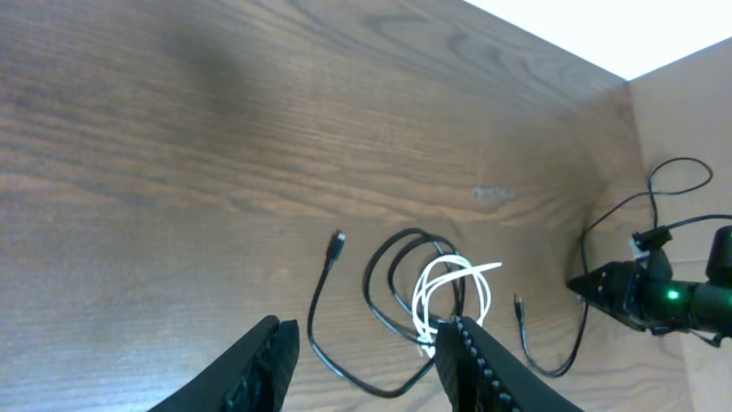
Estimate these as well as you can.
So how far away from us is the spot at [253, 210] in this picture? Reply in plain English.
Looks like 13.2 inches.

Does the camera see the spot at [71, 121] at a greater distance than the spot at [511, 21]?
nope

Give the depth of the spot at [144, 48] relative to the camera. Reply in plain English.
The spot at [144, 48] sits about 12.3 inches away.

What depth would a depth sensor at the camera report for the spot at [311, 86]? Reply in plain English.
It's roughly 15.4 inches from the lens.

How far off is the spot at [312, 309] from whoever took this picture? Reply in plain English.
I'd estimate 13.6 inches.

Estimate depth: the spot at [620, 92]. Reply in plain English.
Estimated at 31.4 inches.

